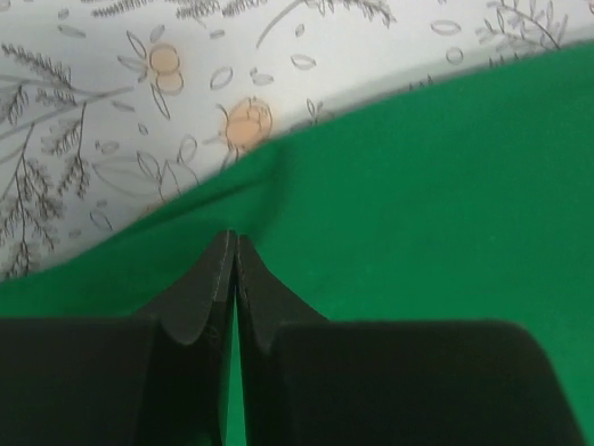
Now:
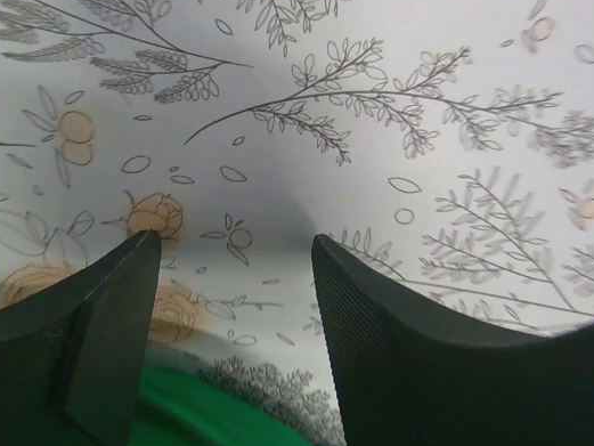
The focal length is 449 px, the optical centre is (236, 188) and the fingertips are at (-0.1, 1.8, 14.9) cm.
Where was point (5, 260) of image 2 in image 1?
[127, 208]
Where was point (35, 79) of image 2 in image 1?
[123, 27]
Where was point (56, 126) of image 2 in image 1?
[147, 64]
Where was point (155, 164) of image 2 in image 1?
[237, 73]
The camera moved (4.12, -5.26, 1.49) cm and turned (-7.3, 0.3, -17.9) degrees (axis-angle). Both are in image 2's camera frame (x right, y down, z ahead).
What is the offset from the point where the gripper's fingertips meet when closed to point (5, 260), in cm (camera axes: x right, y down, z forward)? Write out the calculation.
In image 1: (127, 208)
Lens distortion: small
Without the rotation = (127, 208) rotated by (7.3, -0.3, 17.9) degrees = (132, 116)
Parallax in y = 116 - 260 = -144 px
Pixels from centre = 116 - 188 = -72 px
Depth = (focal length · move down - pixels from centre · move ahead) / parallax = (449 · (-5.26) - (-72) · 1.49) / (-144) = (-2361.74 - (-107.28)) / (-144) = -2254.46 / (-144) = 15.7 cm
Right of the camera = (x - centre x) · depth / focal length = (5 - 236) · 15.7 / 449 = -8.1 cm
Down from the camera = (y - centre y) · depth / focal length = (260 - 188) · 15.7 / 449 = 2.5 cm
Offset = (right, down, depth) - fingertips = (-8.1, 2.5, 15.7) - (-0.1, 1.8, 14.9) = (-8.0, 0.7, 0.8) cm
Is that point where the fingertips would close? no
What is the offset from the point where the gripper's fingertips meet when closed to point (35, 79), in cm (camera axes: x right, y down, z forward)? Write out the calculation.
In image 1: (123, 27)
Lens distortion: small
Without the rotation = (123, 27) rotated by (7.3, -0.3, 17.9) degrees = (181, -70)
Parallax in y = -70 - 79 = -149 px
Pixels from centre = -70 - 188 = -258 px
Depth = (focal length · move down - pixels from centre · move ahead) / parallax = (449 · (-5.26) - (-258) · 1.49) / (-149) = (-2361.74 - (-384.42)) / (-149) = -1977.32 / (-149) = 13.3 cm
Right of the camera = (x - centre x) · depth / focal length = (35 - 236) · 13.3 / 449 = -6.0 cm
Down from the camera = (y - centre y) · depth / focal length = (79 - 188) · 13.3 / 449 = -3.2 cm
Offset = (right, down, depth) - fingertips = (-6.0, -3.2, 13.3) - (-0.1, 1.8, 14.9) = (-5.9, -5.0, -1.6) cm
Is that point where the fingertips would close? no
